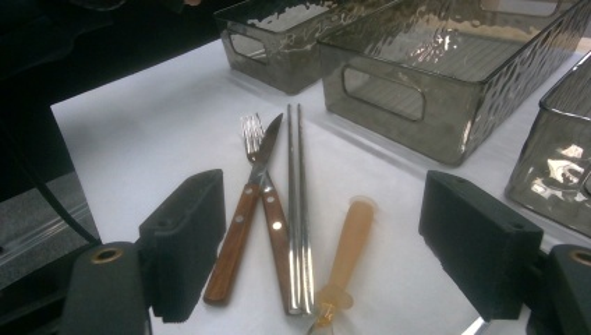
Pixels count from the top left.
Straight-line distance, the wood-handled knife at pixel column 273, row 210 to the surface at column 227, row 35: 283 mm.
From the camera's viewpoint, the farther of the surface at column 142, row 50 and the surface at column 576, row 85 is the surface at column 142, row 50.
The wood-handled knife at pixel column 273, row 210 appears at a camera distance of 229 mm.
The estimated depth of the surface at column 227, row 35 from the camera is 405 mm.
